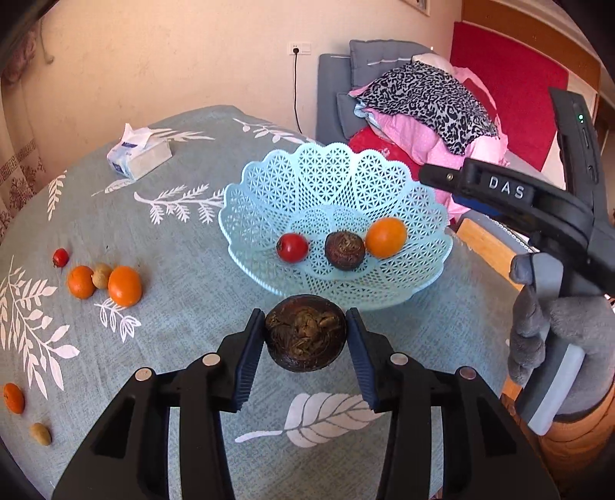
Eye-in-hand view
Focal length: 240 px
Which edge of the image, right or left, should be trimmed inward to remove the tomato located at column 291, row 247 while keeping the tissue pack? right
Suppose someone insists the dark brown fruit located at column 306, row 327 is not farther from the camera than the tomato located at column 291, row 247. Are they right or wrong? right
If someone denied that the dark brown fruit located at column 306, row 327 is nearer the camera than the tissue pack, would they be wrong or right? wrong
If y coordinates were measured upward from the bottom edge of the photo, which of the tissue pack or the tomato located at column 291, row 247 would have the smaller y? the tomato
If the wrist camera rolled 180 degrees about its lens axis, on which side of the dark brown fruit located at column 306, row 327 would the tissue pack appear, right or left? right
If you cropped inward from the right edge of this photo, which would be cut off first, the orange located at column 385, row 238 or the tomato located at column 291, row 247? the orange
